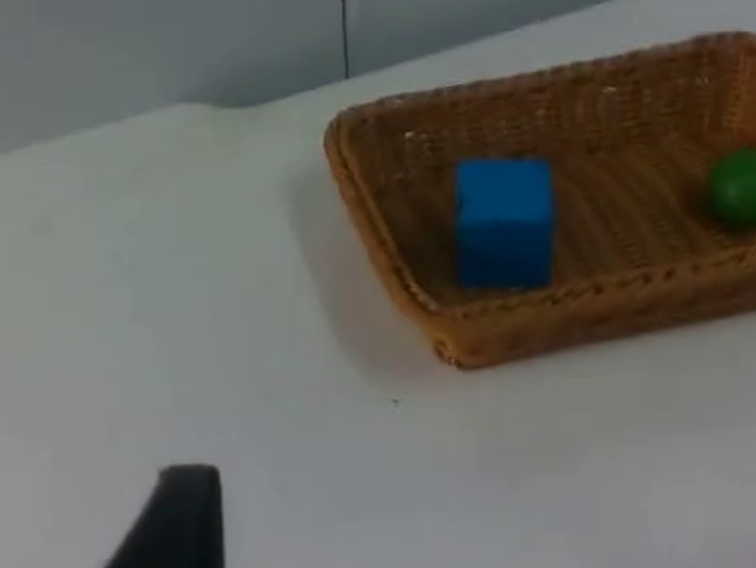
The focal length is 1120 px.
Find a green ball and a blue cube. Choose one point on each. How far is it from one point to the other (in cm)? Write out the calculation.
Green ball: at (751, 189), depth ≈ 61.5 cm
Blue cube: at (504, 193), depth ≈ 60.1 cm
Gap across the image ≈ 13.6 cm
Depth gap = 61.5 - 60.1 = 1.4 cm
Total distance = sqrt(gap across the image^2 + depth gap^2) = sqrt(13.6^2 + 1.4^2) = 13.7 cm
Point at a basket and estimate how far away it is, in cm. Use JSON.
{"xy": [634, 129], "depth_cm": 70.1}
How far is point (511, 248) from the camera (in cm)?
59.9
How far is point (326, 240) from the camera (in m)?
0.687
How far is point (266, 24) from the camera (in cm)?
80.0
